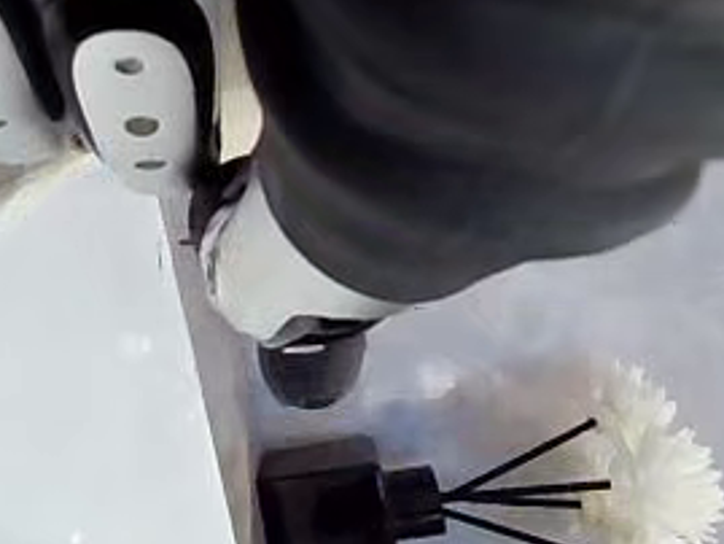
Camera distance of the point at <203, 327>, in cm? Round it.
~21cm
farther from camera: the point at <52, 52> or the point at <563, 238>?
the point at <52, 52>
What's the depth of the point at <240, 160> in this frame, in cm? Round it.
~11cm
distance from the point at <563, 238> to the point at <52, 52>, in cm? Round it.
~7cm
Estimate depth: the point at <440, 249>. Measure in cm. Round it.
~8cm
